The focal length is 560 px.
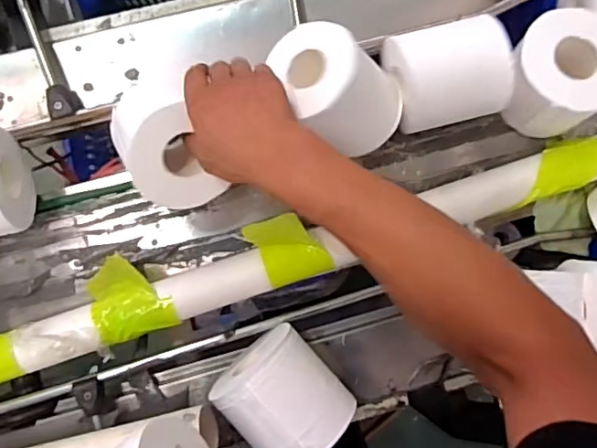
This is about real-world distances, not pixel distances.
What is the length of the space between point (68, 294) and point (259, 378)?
0.240 m

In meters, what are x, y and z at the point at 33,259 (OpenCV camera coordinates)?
(-0.283, 0.036, 0.613)

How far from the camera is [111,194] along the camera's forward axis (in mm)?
629

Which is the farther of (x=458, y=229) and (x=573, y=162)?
(x=573, y=162)

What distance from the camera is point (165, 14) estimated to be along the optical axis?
0.609m

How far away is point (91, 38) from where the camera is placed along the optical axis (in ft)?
1.984

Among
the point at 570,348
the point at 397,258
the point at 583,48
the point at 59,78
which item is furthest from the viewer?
the point at 59,78

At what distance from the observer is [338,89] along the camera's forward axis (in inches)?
19.65

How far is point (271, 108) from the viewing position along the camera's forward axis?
1.494ft

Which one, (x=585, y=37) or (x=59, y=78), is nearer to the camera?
(x=585, y=37)

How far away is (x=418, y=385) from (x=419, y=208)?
323 millimetres

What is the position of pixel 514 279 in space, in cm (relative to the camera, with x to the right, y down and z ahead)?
(14.3, 3.6, 36.9)

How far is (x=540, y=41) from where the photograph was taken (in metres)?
0.528

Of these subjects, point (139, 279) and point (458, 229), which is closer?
point (458, 229)

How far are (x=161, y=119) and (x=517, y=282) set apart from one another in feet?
1.053

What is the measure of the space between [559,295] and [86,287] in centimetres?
48.4

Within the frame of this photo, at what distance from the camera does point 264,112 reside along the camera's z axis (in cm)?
45.3

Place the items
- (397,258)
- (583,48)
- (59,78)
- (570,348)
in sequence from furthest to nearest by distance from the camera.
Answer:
(59,78) → (583,48) → (397,258) → (570,348)

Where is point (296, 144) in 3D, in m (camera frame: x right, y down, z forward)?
(-0.001, -0.063, 0.435)

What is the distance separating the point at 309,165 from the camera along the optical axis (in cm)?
42.3

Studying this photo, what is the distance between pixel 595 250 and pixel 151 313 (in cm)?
50.5

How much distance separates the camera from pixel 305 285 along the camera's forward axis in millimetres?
1072

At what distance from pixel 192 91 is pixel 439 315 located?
0.925 feet
